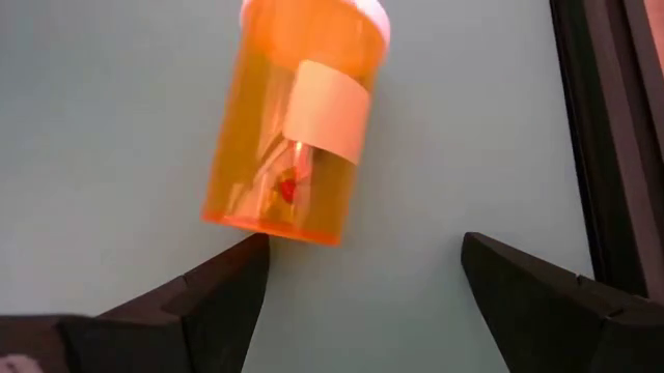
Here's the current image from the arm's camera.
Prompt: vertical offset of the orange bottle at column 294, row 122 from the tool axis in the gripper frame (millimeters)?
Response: up 42 millimeters

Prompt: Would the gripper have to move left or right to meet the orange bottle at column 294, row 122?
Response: left

